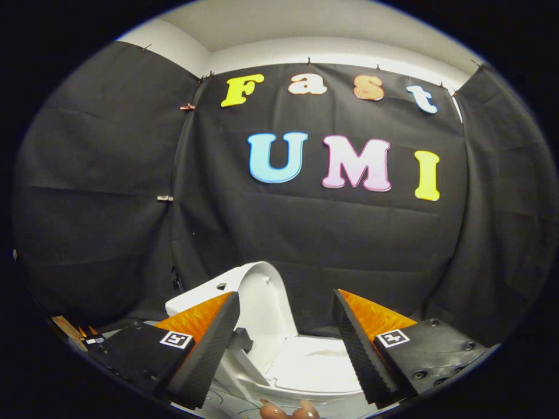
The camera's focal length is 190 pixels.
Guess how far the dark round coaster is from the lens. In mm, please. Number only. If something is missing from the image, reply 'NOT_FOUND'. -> NOT_FOUND
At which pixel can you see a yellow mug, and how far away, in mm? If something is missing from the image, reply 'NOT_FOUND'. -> NOT_FOUND
